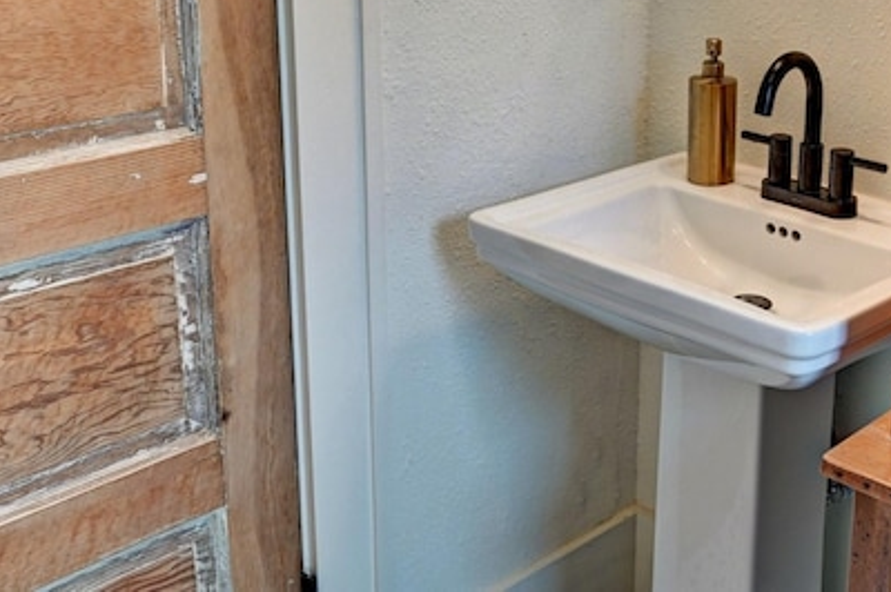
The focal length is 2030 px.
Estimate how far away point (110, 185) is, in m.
2.24
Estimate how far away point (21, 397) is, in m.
2.22
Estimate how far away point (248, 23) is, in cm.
232.9
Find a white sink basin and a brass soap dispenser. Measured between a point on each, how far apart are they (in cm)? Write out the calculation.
White sink basin: pixel (707, 270), depth ≈ 264.6 cm
Brass soap dispenser: pixel (711, 121), depth ≈ 265.3 cm
Offset in the image plane ≈ 19.4 cm
Depth offset = 265.3 - 264.6 = 0.7 cm
Straight-line distance = sqrt(offset in the image plane^2 + depth offset^2) = sqrt(19.4^2 + 0.7^2) = 19.4 cm
